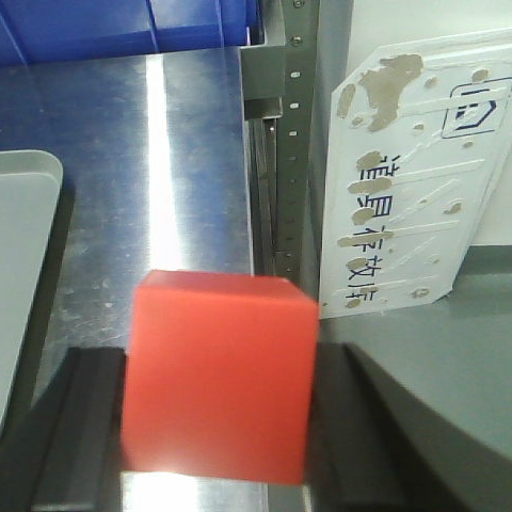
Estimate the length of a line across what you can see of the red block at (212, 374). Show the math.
Physical size ≈ 3.2 cm
Edges: (127, 367), (310, 383)
Size in the image = √((310 − 127)² + (383 − 367)²) = 184 px
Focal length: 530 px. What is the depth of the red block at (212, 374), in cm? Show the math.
Distance = focal length × physical size / size in the image = 530 × 3.2 / 184 = 9.2 cm
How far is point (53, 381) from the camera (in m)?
0.097
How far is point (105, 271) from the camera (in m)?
0.351
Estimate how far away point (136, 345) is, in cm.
9.3
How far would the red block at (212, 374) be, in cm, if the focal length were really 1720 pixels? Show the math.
Distance = focal length × physical size / size in the image = 1720 × 3.2 / 184 = 29.9 cm
